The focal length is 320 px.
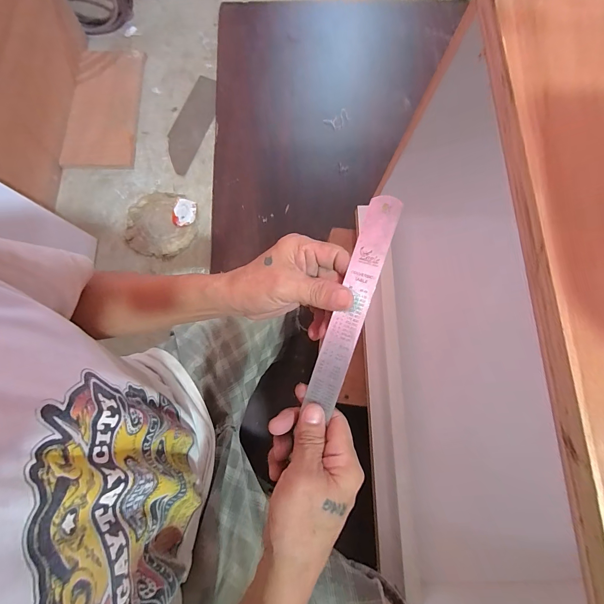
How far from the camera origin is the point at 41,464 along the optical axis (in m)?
0.18

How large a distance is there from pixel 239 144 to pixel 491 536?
108.4cm

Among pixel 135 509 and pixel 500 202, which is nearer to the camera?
pixel 135 509

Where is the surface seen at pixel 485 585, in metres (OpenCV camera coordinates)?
(0.273, 0.425, 0.497)

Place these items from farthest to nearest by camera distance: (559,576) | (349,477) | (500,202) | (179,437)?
(500,202)
(559,576)
(179,437)
(349,477)

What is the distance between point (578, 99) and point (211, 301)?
0.34 m

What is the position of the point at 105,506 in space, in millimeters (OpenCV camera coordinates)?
(-138, 144, 222)

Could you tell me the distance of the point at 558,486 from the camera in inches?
21.32

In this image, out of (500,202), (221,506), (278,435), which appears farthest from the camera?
(500,202)

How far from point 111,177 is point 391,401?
974 millimetres

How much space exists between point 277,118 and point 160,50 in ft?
1.55

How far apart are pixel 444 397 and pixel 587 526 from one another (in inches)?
20.55

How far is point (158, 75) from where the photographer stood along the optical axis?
3.385 ft

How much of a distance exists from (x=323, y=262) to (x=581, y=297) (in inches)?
7.01

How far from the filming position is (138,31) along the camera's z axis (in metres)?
1.07

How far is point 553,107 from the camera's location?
247 millimetres

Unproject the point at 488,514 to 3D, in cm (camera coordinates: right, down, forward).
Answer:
(30.7, 35.2, 55.0)

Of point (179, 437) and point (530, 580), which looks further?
point (530, 580)

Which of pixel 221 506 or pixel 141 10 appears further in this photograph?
pixel 141 10

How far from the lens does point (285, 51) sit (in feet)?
3.51

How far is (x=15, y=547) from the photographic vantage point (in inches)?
5.92

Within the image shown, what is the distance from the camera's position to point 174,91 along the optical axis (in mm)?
1019

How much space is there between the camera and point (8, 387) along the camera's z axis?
181 millimetres
